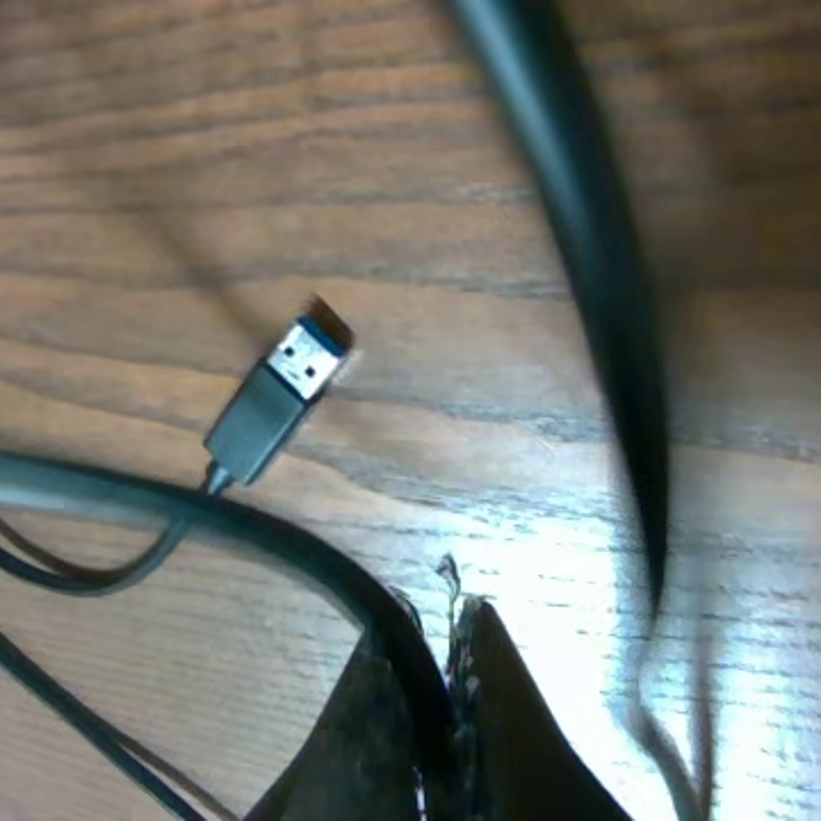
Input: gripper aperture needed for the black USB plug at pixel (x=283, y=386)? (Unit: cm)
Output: Approximately 1.5 cm.
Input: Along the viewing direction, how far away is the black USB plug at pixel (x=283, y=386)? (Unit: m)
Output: Approximately 0.156 m.
